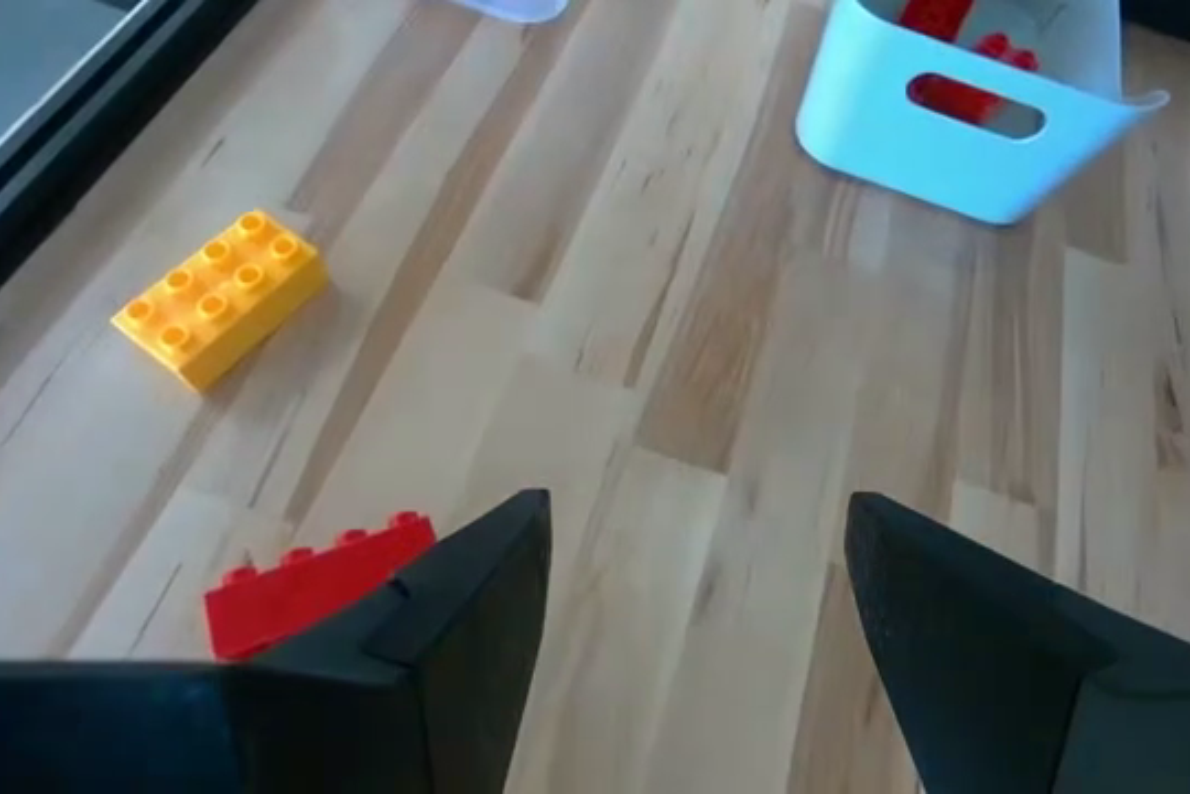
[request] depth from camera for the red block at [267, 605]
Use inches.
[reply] 7.8 in.
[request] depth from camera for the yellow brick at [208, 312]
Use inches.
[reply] 9.6 in.
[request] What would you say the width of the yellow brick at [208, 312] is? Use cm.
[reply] 3.7 cm.
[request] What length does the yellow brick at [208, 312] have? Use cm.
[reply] 6.3 cm.
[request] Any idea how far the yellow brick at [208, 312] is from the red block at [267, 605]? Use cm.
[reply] 10.9 cm.
